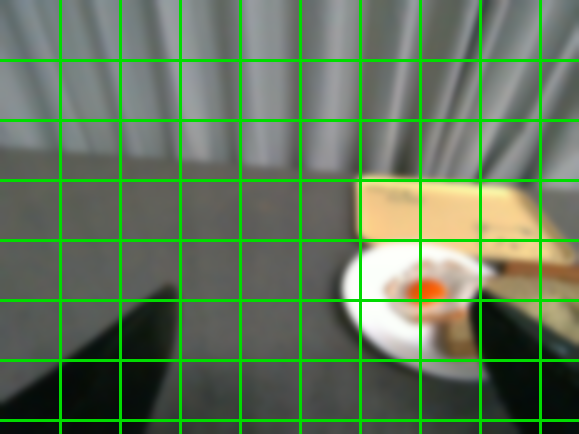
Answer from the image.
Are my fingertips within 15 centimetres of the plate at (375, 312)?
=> No.
